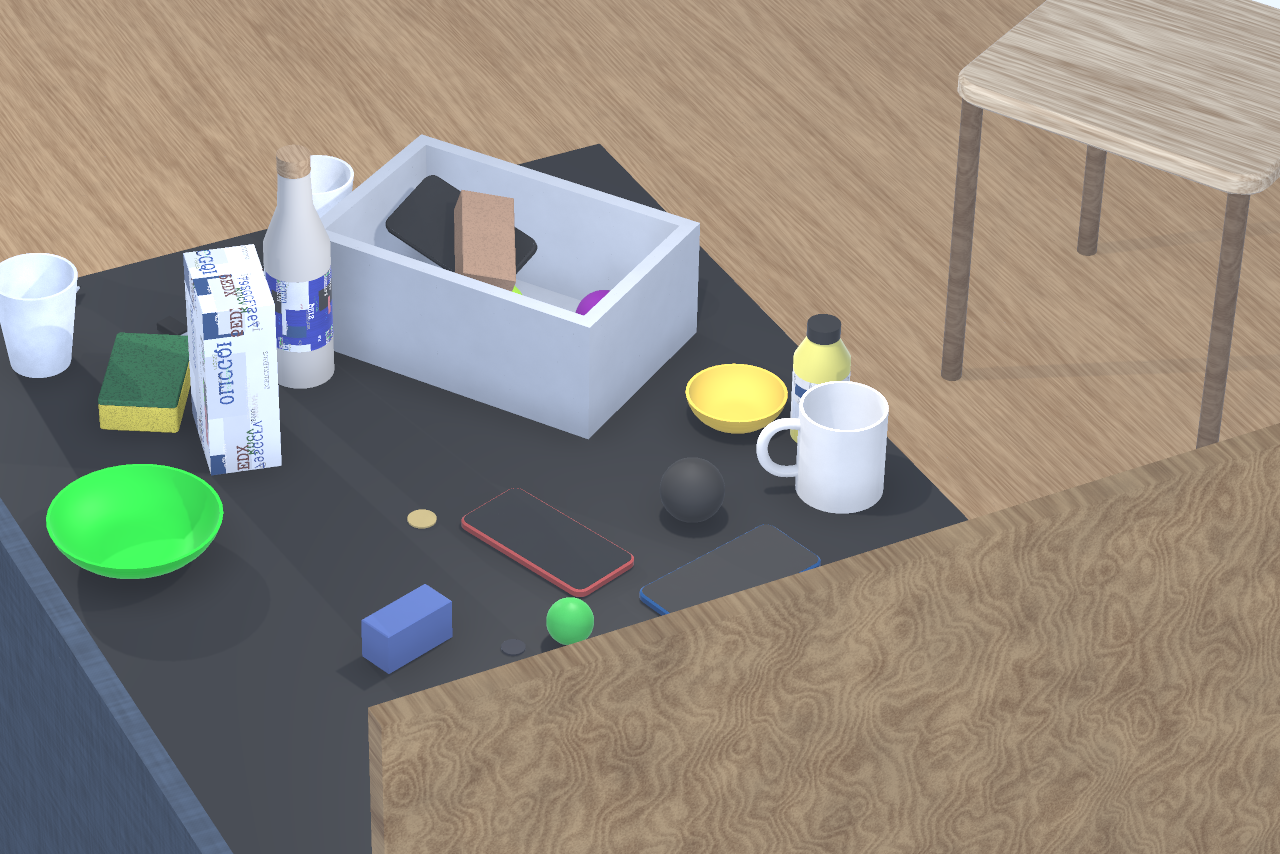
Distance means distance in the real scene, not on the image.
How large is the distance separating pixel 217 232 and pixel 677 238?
2068 millimetres

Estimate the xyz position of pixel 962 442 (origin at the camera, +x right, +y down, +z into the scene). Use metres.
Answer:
(0.423, 0.020, 5.116)

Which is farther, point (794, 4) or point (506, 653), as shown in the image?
point (794, 4)

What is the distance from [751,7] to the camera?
19.863 ft

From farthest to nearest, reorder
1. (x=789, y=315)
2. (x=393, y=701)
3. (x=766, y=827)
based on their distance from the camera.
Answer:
(x=789, y=315) → (x=766, y=827) → (x=393, y=701)

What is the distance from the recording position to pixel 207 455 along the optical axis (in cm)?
343.1

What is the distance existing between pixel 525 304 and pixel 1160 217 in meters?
2.31

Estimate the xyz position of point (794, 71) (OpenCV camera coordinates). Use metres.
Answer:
(0.234, -0.538, 5.896)

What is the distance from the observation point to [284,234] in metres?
3.45

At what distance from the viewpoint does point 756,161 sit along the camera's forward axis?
5.68 m

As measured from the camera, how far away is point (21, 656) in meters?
3.14

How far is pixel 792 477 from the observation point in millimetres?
3439

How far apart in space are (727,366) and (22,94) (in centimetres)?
251.8

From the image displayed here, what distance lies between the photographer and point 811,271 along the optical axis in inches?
214.37

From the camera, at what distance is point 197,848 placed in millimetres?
2815

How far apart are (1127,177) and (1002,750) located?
9.991ft

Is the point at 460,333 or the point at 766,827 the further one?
the point at 460,333
